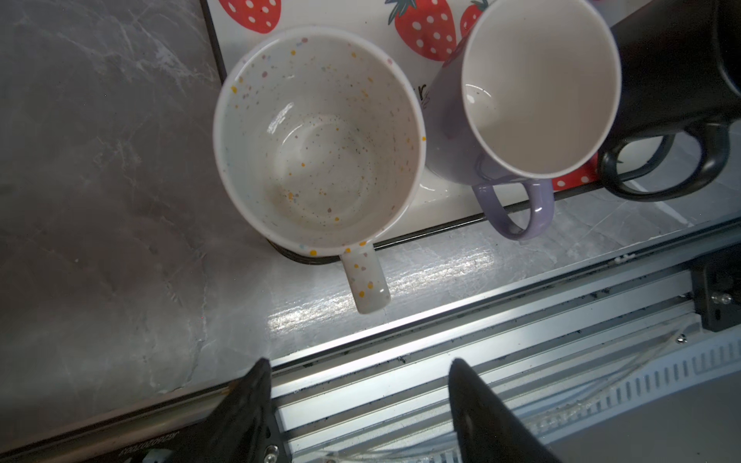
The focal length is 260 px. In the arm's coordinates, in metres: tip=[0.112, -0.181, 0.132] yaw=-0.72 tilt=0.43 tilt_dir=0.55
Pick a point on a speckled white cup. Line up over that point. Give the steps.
Speckled white cup: at (320, 139)
Going straight down, the gripper lands at: (339, 284)
Offset right in the picture: about -0.013 m
Offset up in the picture: about 0.108 m
Picture right, in the arm's axes = (cos(yaw), sin(yaw)) = (cos(-0.72), sin(-0.72)) = (0.752, -0.659)
Picture up, in the arm's axes = (-sin(yaw), cos(yaw)) = (0.659, 0.752)
Move = offset right * picture right + offset up * picture up = -0.013 * (0.752, -0.659) + 0.108 * (0.659, 0.752) = (0.061, 0.090) m
Target = tip + move = (0.112, -0.181) + (0.061, 0.090) = (0.173, -0.091) m
Length of the move = sqrt(0.061^2 + 0.090^2) = 0.109 m
Lined up before the move (within 0.02 m)? 0.109 >= 0.02, so no
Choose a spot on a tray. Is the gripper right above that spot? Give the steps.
Tray: at (444, 208)
Going straight down, the gripper lands at: (339, 284)
Offset right in the picture: about 0.087 m
Offset up in the picture: about 0.059 m
Picture right, in the arm's axes = (cos(yaw), sin(yaw)) = (cos(-0.72), sin(-0.72)) = (0.752, -0.659)
Picture up, in the arm's axes = (-sin(yaw), cos(yaw)) = (0.659, 0.752)
Move = offset right * picture right + offset up * picture up = 0.087 * (0.752, -0.659) + 0.059 * (0.659, 0.752) = (0.104, -0.013) m
Target = tip + move = (0.112, -0.181) + (0.104, -0.013) = (0.216, -0.194) m
Length of the move = sqrt(0.104^2 + (-0.013)^2) = 0.105 m
Lined up (within 0.02 m)? 0.105 >= 0.02, so no
